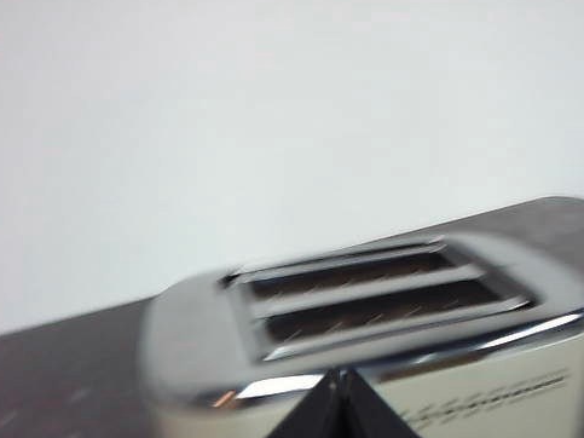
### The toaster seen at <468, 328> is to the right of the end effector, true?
yep

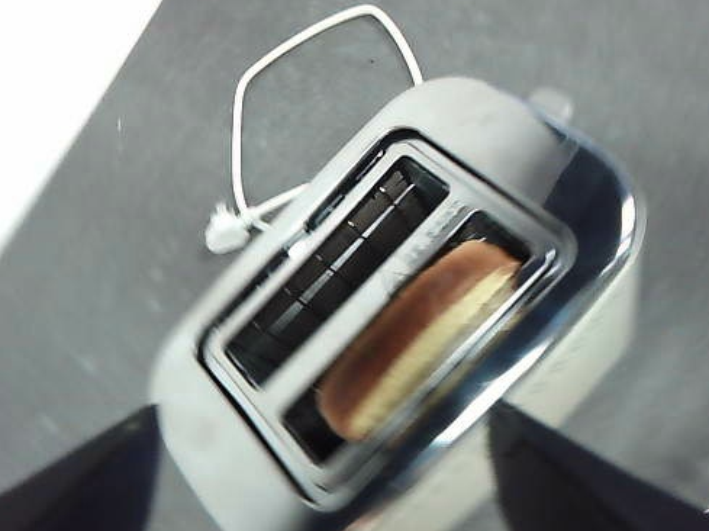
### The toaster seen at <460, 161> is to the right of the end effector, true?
yep

